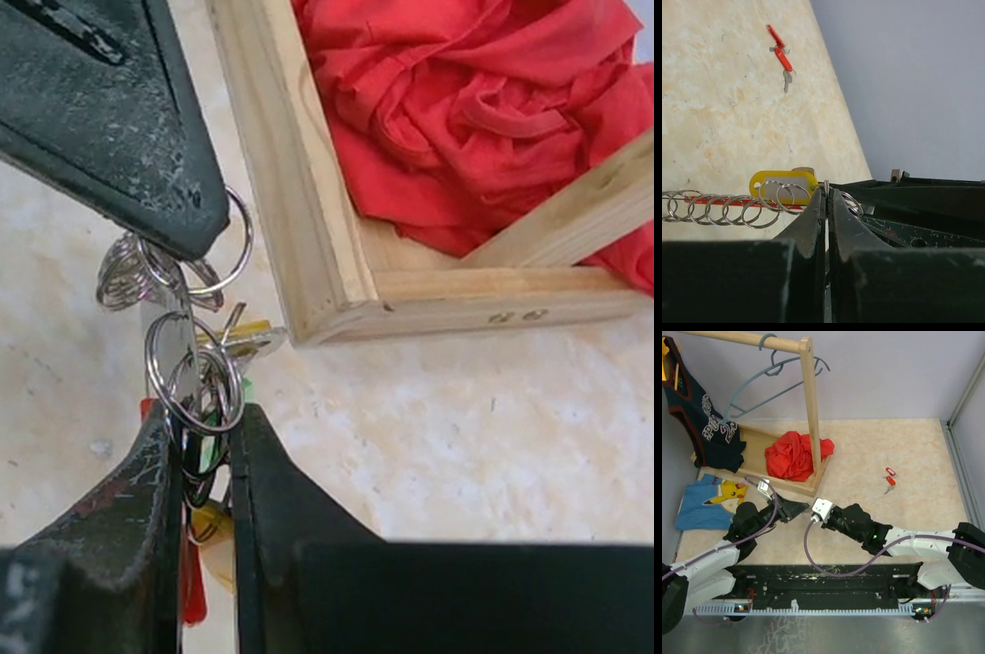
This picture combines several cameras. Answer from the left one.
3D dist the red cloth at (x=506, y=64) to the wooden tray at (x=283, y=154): 4.9 inches
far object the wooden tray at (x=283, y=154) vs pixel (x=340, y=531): The wooden tray at (x=283, y=154)
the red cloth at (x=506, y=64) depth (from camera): 14.1 inches
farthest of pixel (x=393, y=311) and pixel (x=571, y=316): Pixel (x=571, y=316)
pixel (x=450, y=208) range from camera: 14.9 inches
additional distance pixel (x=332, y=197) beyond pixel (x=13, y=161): 7.9 inches
